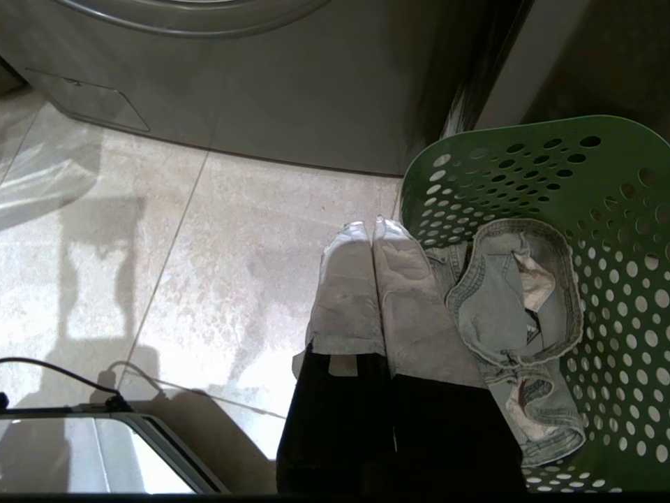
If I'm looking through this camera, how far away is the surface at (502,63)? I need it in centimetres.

45.5 cm

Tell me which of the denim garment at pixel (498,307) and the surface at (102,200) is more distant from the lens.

the surface at (102,200)

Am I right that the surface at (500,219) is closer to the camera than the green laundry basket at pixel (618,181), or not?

no

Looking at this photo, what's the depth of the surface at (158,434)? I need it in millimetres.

443 mm

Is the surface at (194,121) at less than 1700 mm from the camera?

yes

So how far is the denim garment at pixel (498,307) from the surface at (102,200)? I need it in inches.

25.7 in

